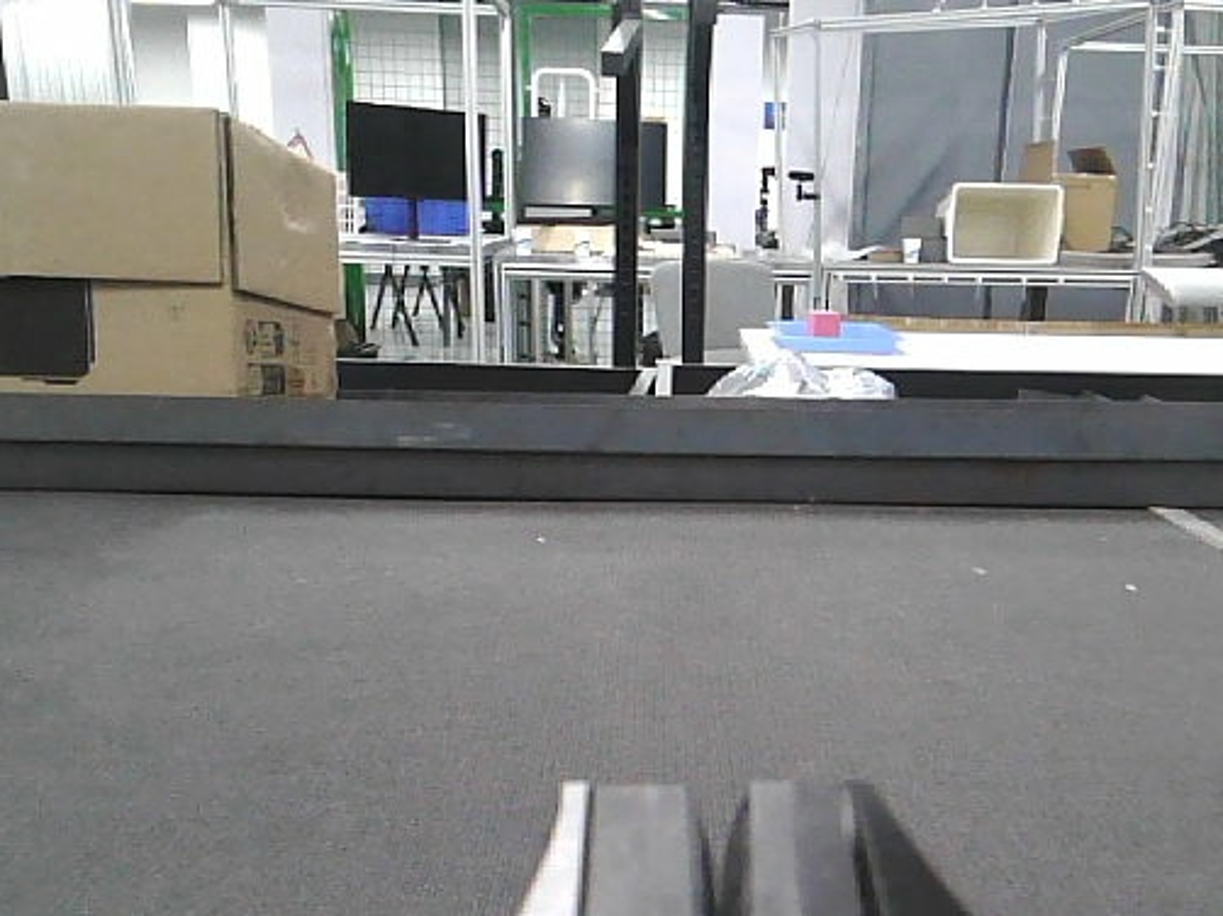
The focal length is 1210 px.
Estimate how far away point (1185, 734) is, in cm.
56.6
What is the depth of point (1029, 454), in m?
0.94
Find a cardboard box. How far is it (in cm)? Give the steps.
Pixel: (162, 242)
Edge pixels: (133, 391), (141, 108)
Span in pixels = √((141 - 133)² + (391 - 108)²) = 283 px
Physical span ≈ 20.9 cm
Depth = focal length · physical span / span in pixels = 1210 · 20.9 / 283 = 89.4 cm
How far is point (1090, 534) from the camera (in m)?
0.89
